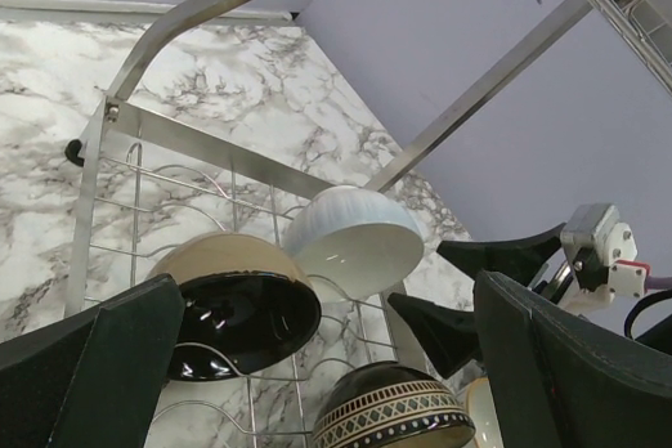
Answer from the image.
Query: How far in front of the tool tip does the white bowl seen at (x=353, y=238) sit along the approach axis, ignoring sideways offset?
[a] 26 cm [b] 15 cm
Result: [b]
Query: In 3D, how far are the fingertips from the dark patterned bowl seen at (x=388, y=422)?
[a] 10 cm [b] 18 cm
Result: [b]
Query: Give me the side offset to the white bowl seen at (x=353, y=238), measured from the fingertips. Round it.
Result: 1 cm to the right
